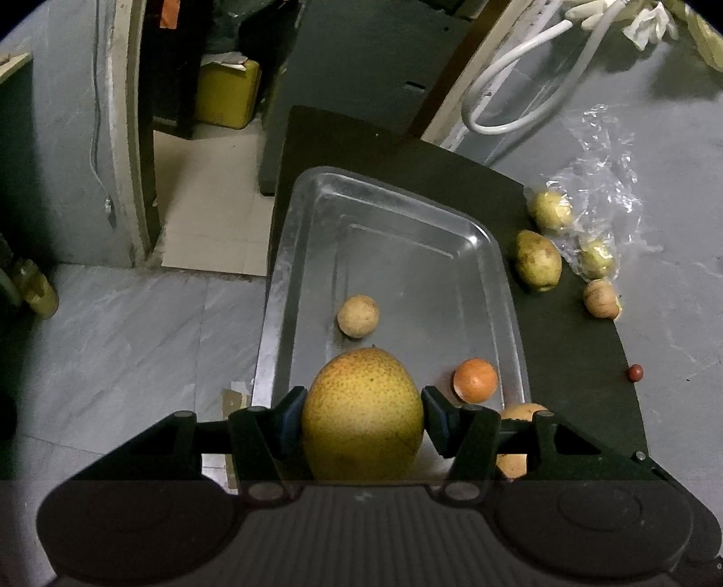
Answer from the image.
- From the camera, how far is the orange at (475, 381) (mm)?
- 219 millimetres
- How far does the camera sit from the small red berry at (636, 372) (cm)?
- 35.1 centimetres
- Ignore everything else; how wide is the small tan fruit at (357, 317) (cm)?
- 2.6 centimetres
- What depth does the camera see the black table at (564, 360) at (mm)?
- 312 millimetres
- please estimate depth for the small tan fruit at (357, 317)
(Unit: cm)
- 21.0 centimetres
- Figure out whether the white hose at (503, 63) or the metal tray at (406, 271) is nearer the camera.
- The metal tray
